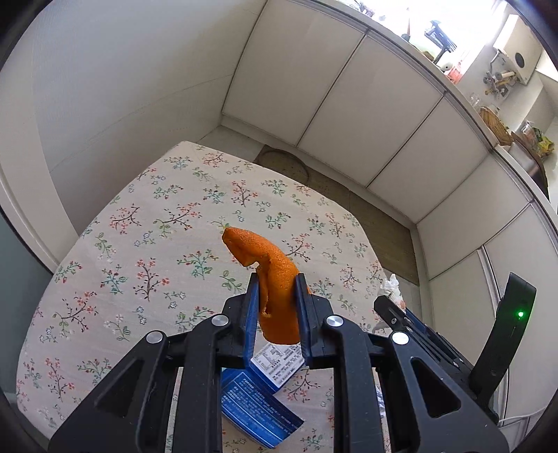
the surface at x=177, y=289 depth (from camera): 259 mm.
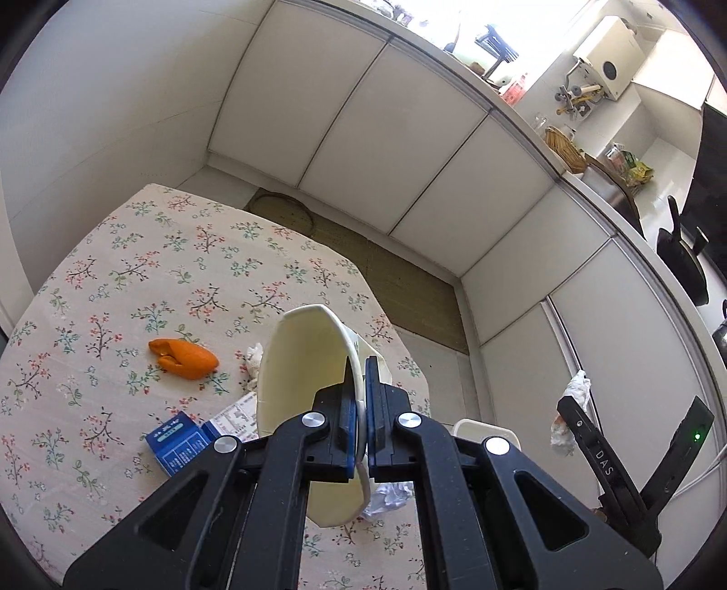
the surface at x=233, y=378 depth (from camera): 299 mm.
